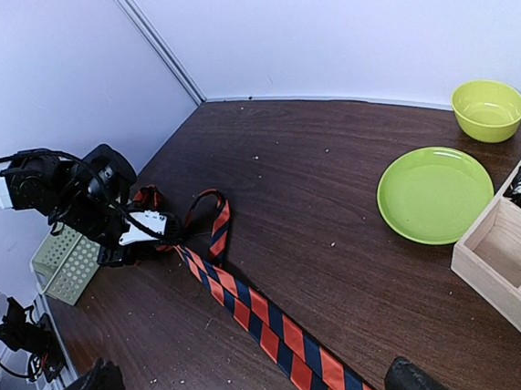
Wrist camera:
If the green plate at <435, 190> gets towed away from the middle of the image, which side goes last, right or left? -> left
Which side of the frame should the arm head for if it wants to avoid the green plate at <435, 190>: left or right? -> left
